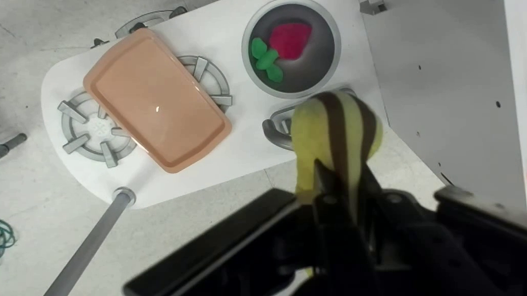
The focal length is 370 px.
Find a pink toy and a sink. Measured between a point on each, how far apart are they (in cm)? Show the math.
Pink toy: at (291, 39), depth ≈ 63.3 cm
Sink: at (316, 70), depth ≈ 64.5 cm
Gap in the image plane ≈ 6.7 cm
Depth gap = 64.5 − 63.3 = 1.2 cm
Straight-line distance = √(gap in the image plane² + depth gap²) = √(6.7² + 1.2²) = 6.8 cm
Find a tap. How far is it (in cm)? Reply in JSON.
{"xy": [278, 139], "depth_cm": 51.8}
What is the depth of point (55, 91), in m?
0.649
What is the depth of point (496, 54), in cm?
26.3
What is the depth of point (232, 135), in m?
0.677
